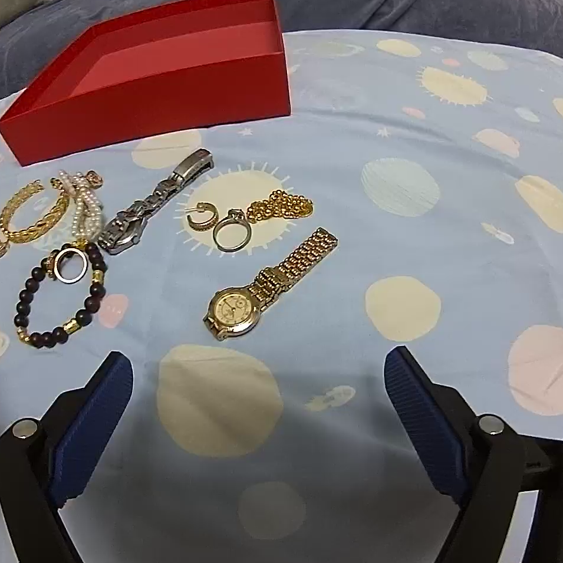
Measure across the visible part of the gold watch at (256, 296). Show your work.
Physical span: about 7.2 cm
Endpoints: (208, 327), (335, 247)
Span in pixels = sqrt((335 - 208)^2 + (327 - 247)^2) = 150 px
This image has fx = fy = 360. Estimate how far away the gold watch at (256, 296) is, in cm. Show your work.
Depth = focal length * physical span / span in pixels = 360 * 7.2 / 150 = 17.3 cm
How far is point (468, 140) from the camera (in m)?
0.22
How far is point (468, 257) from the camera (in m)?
0.16
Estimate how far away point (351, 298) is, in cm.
15.8
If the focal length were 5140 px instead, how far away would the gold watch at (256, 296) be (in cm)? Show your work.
Depth = focal length * physical span / span in pixels = 5140 * 7.2 / 150 = 246.7 cm
